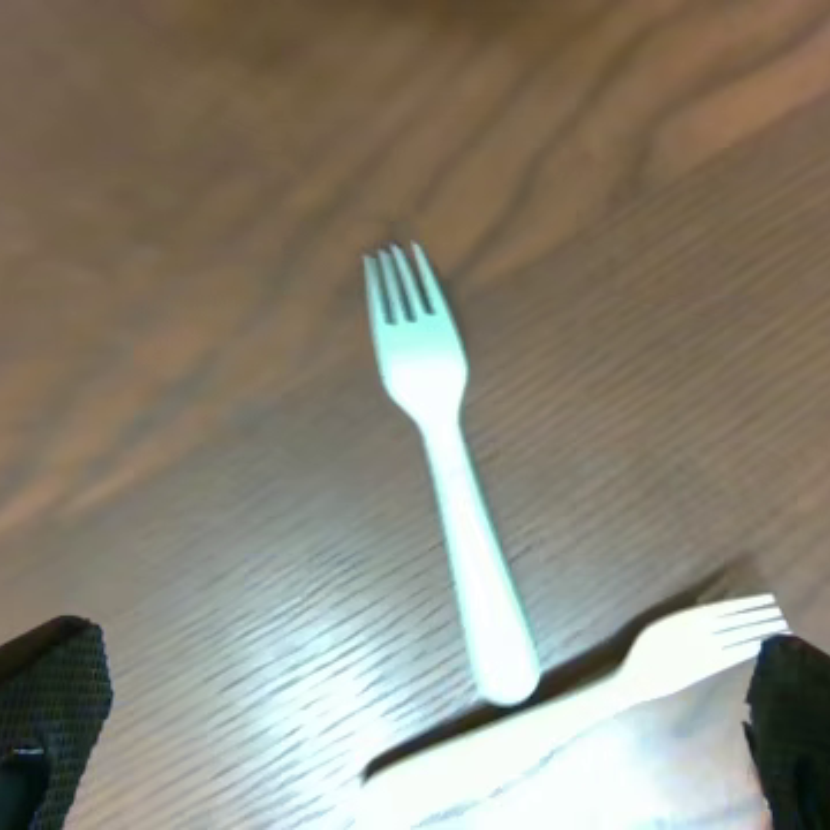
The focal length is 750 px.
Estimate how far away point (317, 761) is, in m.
0.27
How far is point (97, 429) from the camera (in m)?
0.24
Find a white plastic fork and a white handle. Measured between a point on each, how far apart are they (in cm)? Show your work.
White plastic fork: pixel (416, 337), depth ≈ 23.0 cm
White handle: pixel (499, 635), depth ≈ 25.1 cm
Offset in the image plane ≈ 10.2 cm
Depth offset = 25.1 - 23.0 = 2.1 cm
Total distance = sqrt(offset in the image plane^2 + depth offset^2) = sqrt(10.2^2 + 2.1^2) = 10.4 cm
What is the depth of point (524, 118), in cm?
22.8
